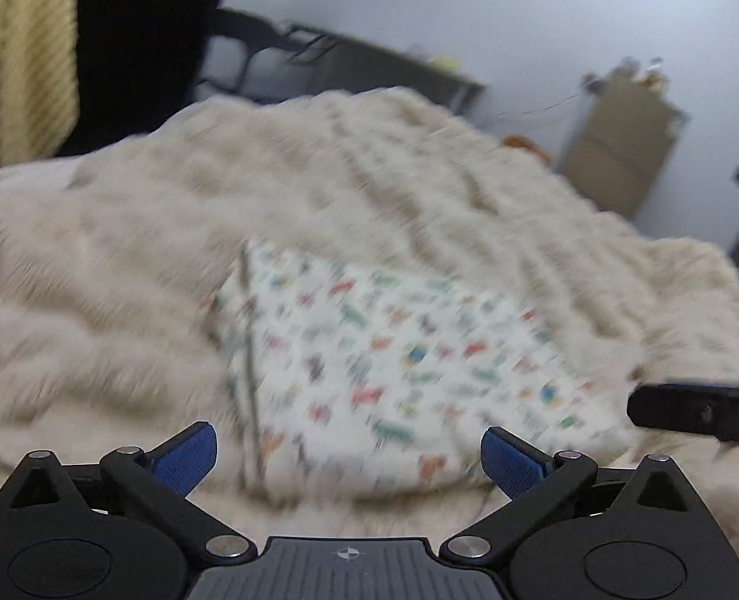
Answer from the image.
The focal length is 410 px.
* **depth of the cardboard box at [617, 146] (m):** 1.30
* **further back: the point at [215, 346] or the point at [514, 511]:** point at [215, 346]
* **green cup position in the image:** Can't see any green cup.
* **the folded white garment at [389, 375] depth (from camera) (m):** 0.27
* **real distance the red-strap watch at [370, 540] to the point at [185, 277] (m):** No red-strap watch in this image.
* **the point at [358, 80] z-depth (m):** 1.92
* **proximity winner the grey table at [389, 70] vs the point at [31, 390]:** point at [31, 390]
* **cream fluffy blanket position in the image:** [116, 282]
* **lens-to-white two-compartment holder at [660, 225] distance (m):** Not in the image.
